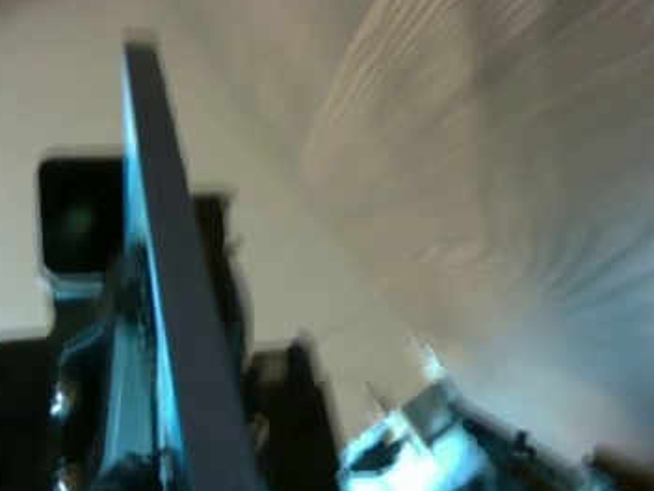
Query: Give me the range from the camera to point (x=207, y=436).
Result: 76 mm.
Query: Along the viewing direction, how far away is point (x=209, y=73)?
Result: 879 mm.
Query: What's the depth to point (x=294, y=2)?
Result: 462 mm.
